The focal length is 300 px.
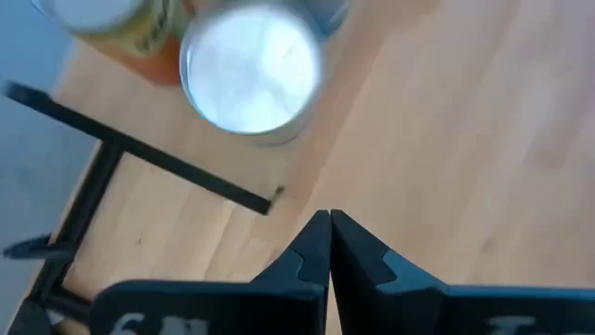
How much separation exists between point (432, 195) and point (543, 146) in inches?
6.34

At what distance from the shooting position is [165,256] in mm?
389

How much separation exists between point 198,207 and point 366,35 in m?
0.311

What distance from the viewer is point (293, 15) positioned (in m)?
0.142

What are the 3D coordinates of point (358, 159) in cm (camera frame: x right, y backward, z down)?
(7.5, -39.0, -1.4)

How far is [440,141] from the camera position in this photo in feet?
1.283

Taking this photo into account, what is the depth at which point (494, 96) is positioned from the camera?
0.391 m

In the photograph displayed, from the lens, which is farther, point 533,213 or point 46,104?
point 533,213

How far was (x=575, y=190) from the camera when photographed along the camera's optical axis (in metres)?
0.394

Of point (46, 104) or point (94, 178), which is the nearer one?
point (46, 104)

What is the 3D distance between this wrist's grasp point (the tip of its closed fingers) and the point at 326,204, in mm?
283

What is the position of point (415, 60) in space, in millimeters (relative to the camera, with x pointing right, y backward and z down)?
(149, -389, -142)

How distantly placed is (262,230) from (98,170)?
22.1 cm

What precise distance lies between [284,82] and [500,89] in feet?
1.226

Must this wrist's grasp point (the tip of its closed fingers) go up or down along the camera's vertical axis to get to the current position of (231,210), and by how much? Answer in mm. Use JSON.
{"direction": "down", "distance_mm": 33}

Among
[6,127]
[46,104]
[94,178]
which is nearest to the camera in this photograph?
[46,104]

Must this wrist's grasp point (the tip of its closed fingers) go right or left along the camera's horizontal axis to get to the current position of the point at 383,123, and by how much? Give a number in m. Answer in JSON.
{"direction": "right", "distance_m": 0.098}

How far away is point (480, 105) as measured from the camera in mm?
391

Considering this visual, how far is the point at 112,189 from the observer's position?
0.385 m

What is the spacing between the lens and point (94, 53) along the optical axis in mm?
234

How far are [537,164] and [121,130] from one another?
481 mm

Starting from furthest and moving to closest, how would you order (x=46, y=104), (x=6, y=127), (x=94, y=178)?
(x=6, y=127) → (x=94, y=178) → (x=46, y=104)

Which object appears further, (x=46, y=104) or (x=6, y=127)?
(x=6, y=127)

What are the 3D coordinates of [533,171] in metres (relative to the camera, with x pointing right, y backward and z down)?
(0.308, -0.393, 0.001)

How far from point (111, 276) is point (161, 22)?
0.357 metres

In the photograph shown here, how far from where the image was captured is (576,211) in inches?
15.55

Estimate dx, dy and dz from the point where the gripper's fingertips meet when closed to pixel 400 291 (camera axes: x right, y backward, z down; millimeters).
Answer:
(7, 59, 1)
